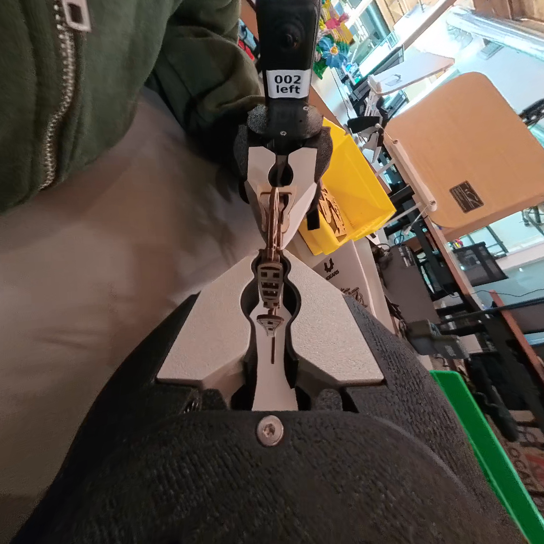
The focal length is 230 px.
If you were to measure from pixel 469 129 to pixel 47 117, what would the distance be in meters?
0.767

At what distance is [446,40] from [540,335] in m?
5.868

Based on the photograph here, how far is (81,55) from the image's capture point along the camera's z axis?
8.8 cm

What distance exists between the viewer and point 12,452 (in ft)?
0.332

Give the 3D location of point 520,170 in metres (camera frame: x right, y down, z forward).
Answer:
(0.543, -0.221, 0.499)

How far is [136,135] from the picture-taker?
0.228 m

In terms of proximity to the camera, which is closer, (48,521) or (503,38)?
(48,521)

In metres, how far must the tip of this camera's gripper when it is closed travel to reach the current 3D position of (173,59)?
0.261

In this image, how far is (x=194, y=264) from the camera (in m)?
0.209

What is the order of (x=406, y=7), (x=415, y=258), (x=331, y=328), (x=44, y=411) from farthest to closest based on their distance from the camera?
(x=406, y=7) > (x=415, y=258) > (x=44, y=411) > (x=331, y=328)

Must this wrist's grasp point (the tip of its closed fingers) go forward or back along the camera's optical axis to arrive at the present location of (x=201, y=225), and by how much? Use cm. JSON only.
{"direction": "forward", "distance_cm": 8.3}

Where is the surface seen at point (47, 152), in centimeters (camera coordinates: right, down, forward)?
(-9.9, -5.3, 10.0)

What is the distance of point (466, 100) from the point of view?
0.545 meters

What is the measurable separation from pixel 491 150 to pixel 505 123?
0.060 metres

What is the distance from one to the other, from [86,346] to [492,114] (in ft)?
2.730

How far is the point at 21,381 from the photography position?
0.366ft

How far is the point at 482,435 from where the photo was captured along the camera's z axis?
0.934ft

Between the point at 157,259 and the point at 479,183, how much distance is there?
27.44 inches

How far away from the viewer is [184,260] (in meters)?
0.204

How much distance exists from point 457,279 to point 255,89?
178.6 centimetres

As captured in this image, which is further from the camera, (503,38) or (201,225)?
(503,38)

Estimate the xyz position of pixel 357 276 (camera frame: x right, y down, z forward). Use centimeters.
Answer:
(9.7, 0.5, 25.9)

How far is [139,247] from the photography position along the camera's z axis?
18.1 cm

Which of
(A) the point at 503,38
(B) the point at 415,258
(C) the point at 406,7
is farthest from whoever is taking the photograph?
(C) the point at 406,7

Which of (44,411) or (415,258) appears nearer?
(44,411)

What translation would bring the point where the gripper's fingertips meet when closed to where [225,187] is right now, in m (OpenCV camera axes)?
(-0.060, -0.094, 0.138)

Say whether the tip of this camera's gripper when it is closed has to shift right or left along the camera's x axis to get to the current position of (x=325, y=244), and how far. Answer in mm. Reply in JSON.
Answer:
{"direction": "right", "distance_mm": 81}
